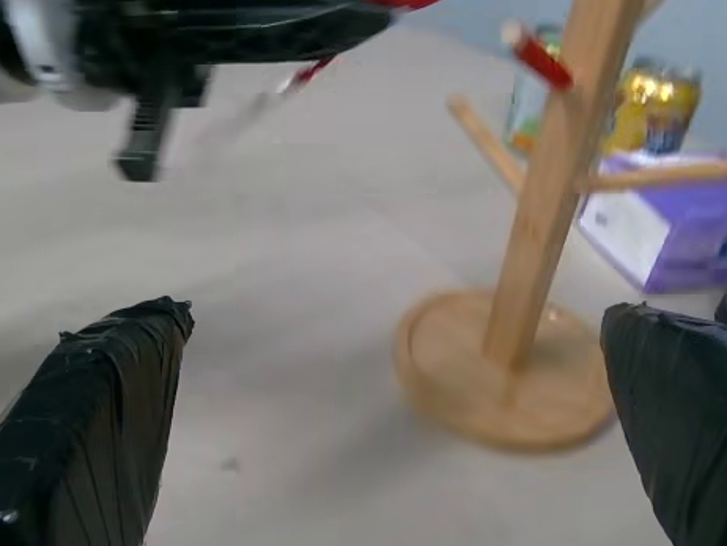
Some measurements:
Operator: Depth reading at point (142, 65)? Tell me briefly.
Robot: From the lens, point (142, 65) is about 208 mm away.
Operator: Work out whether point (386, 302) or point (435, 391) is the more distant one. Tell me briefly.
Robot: Comparing how far point (386, 302) and point (435, 391) are from the camera, the farther is point (386, 302).
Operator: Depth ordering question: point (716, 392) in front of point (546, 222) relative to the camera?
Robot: Yes
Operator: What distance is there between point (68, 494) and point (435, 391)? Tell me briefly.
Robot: The Euclidean distance from point (68, 494) to point (435, 391) measures 281 mm.
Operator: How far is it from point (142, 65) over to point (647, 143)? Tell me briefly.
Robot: In the real scene, point (142, 65) and point (647, 143) are separated by 415 mm, point to point.
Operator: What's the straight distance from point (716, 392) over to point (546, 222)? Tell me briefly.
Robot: A straight line from point (716, 392) to point (546, 222) would be 229 mm long.
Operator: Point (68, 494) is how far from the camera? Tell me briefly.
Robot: The estimated depth of point (68, 494) from the camera is 59 mm.
